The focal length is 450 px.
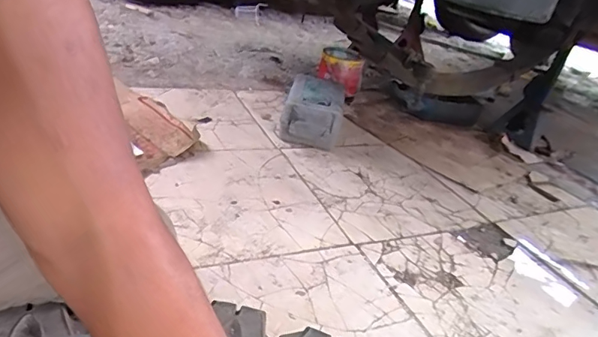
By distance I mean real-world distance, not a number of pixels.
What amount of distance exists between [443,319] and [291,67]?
1093 millimetres

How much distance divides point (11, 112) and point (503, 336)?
786mm

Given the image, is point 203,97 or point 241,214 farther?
point 203,97

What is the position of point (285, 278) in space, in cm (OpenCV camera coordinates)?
(-2.4, 19.2, 79.8)

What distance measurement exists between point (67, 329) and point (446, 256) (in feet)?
2.40

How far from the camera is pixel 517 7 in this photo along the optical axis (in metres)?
0.57

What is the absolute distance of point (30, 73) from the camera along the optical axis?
205 mm

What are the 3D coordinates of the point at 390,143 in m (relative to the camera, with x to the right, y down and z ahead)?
(0.266, -0.072, 1.329)

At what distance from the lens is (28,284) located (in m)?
0.39

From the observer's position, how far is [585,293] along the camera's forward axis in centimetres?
87.2

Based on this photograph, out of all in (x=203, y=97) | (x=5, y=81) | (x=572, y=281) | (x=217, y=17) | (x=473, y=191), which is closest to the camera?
(x=5, y=81)

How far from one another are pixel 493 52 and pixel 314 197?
5.220ft

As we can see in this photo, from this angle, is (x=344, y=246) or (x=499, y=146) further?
(x=499, y=146)

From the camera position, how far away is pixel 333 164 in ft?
3.80

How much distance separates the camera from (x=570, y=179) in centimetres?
123.7

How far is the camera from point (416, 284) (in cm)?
85.6

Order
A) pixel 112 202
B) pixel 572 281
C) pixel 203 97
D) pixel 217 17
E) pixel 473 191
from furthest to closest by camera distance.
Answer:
pixel 217 17 → pixel 203 97 → pixel 473 191 → pixel 572 281 → pixel 112 202

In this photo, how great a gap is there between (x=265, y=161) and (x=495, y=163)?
2.145ft

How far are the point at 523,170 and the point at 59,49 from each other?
1279mm

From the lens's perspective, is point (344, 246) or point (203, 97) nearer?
point (344, 246)

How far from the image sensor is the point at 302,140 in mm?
1194

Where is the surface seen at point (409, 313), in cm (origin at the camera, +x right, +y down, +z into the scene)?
(18.8, 24.8, 78.3)

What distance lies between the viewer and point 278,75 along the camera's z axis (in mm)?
1581
